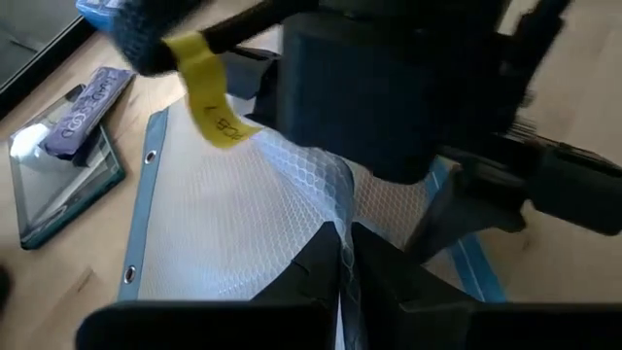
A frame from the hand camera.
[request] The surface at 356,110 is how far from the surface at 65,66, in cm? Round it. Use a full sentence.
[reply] The surface at 65,66 and the surface at 356,110 sit about 53 centimetres from each other.
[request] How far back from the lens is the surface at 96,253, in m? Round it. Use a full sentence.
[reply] The surface at 96,253 sits 0.26 metres from the camera.
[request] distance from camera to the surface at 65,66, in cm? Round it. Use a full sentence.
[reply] In camera coordinates, the surface at 65,66 has a depth of 44 centimetres.
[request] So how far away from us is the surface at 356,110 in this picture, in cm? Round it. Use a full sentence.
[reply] In camera coordinates, the surface at 356,110 has a depth of 9 centimetres.
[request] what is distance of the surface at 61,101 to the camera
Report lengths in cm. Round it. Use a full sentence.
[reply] The z-distance from the camera to the surface at 61,101 is 40 centimetres.
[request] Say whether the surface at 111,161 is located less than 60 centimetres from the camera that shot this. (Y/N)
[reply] Y
